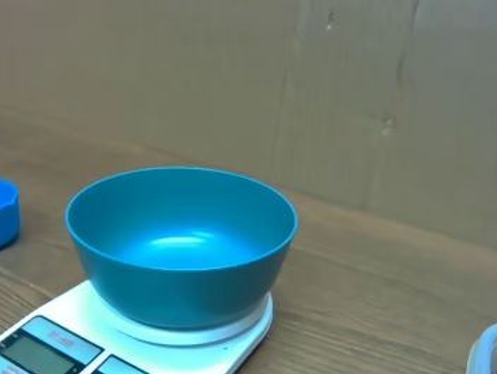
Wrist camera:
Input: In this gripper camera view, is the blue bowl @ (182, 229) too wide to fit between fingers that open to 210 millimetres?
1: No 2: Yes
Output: 1
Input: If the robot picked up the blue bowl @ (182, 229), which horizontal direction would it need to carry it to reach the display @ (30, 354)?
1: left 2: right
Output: 1
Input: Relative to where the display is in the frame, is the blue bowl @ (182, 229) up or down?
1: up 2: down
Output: 1
